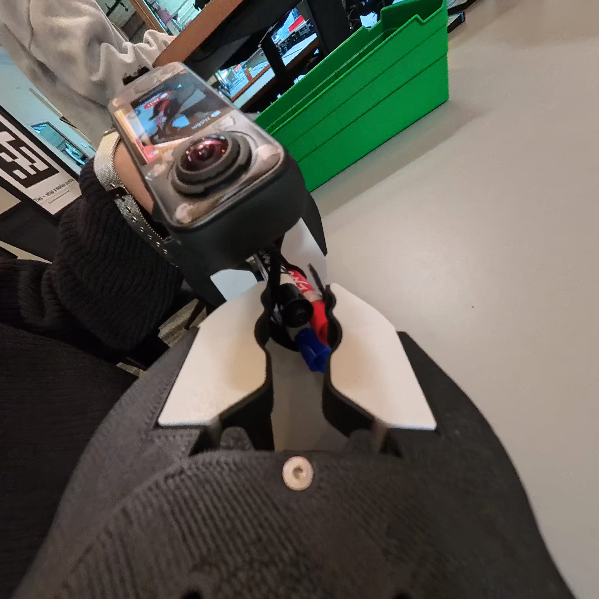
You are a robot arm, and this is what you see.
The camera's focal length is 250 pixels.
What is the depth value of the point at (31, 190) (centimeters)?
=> 59.7 centimeters
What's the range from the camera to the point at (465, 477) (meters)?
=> 0.054 meters
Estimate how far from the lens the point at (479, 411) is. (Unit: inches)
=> 2.6 inches
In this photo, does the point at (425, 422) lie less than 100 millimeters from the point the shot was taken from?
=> Yep
